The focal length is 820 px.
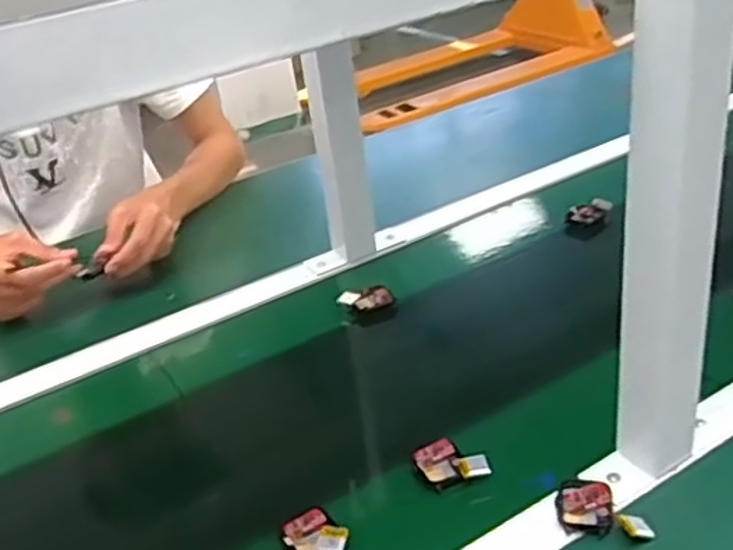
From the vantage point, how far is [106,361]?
823 mm

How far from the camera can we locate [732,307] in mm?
752

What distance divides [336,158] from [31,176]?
0.451m

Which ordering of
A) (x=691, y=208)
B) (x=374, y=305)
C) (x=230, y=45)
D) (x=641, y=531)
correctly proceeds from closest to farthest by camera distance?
(x=230, y=45)
(x=691, y=208)
(x=641, y=531)
(x=374, y=305)

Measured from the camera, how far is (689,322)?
1.754ft

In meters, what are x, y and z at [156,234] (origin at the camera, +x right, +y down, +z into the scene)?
(-0.233, -0.045, 0.906)

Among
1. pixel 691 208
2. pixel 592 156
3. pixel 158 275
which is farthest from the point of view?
pixel 158 275

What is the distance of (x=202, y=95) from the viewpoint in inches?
43.41

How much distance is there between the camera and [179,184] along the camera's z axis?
40.83 inches

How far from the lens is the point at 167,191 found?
101.9cm

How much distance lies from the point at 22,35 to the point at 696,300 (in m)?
0.421

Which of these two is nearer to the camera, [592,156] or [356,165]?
[592,156]

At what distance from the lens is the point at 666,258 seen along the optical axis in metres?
0.509

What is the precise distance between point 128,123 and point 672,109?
2.749ft

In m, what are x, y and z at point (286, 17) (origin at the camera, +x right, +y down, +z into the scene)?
(-0.035, -0.113, 0.355)

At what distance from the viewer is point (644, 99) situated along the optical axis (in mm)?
474

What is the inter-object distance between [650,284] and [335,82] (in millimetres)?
413

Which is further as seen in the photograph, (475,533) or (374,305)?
(374,305)

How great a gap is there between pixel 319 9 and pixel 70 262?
0.606m

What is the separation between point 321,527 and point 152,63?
1.212 feet

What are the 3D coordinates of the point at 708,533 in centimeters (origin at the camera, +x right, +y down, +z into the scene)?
(22.3, 16.9, 53.3)

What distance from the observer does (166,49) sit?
335mm

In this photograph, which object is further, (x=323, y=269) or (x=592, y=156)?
(x=323, y=269)
